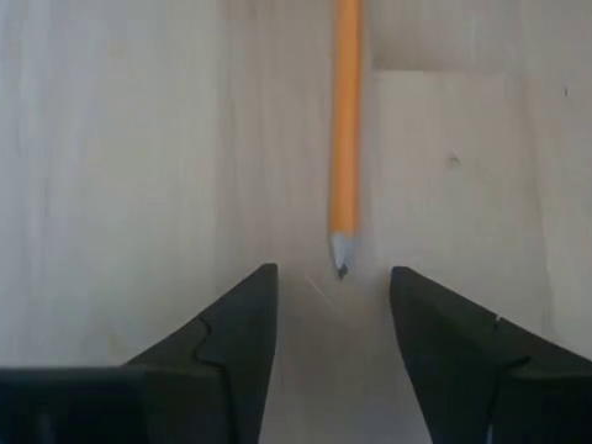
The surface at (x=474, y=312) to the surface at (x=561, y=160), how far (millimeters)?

67 mm

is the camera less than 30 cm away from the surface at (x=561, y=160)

yes

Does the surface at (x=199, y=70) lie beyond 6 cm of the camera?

yes

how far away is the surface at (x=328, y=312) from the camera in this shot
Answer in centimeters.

10.6 cm

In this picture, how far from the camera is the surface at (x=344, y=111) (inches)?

4.4 in

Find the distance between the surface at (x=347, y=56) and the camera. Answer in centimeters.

11.5 cm

